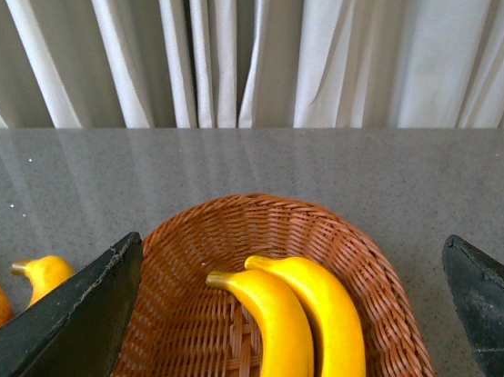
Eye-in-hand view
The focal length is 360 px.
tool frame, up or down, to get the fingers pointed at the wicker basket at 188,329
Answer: down
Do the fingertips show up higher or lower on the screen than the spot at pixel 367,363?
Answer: higher
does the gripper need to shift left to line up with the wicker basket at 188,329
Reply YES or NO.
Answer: YES
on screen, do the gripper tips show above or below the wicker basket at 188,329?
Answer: above
